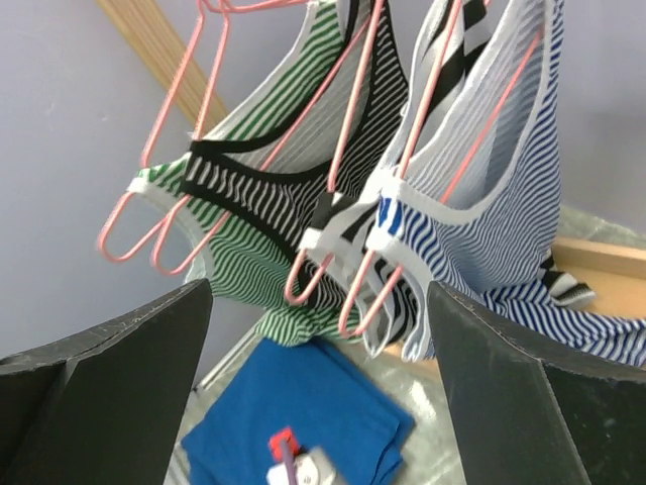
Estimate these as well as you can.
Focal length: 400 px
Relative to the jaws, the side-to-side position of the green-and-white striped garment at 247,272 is 97 millimetres to the left.
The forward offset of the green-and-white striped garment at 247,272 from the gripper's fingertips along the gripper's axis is 197 millimetres.
